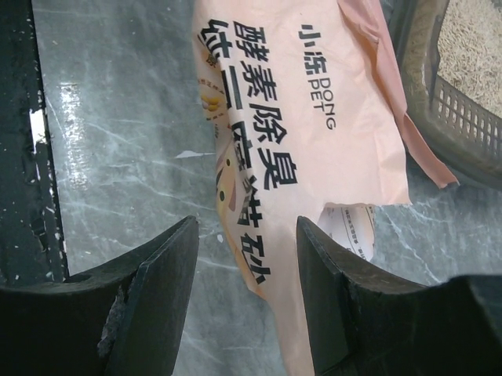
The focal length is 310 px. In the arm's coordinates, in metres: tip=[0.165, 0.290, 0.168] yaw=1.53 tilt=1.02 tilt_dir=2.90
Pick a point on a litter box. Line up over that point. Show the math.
Litter box: pixel (463, 132)
Going straight down, the gripper lands at: (234, 224)
Error right in the picture ≈ 0.251 m
Error up in the picture ≈ 0.091 m
Picture right, in the arm's axes = (cos(yaw), sin(yaw)) = (cos(1.53), sin(1.53)) = (0.041, 0.999)
Picture up, in the arm's axes = (-sin(yaw), cos(yaw)) = (-0.999, 0.041)
Move = error right * picture right + error up * picture up = 0.251 * (0.041, 0.999) + 0.091 * (-0.999, 0.041) = (-0.081, 0.254) m
Goal = tip + move = (0.165, 0.290) + (-0.081, 0.254) = (0.084, 0.544) m
Length of the move = sqrt((-0.081)^2 + 0.254^2) = 0.267 m
Lined up to begin with (within 0.02 m)? 0.267 >= 0.02, so no
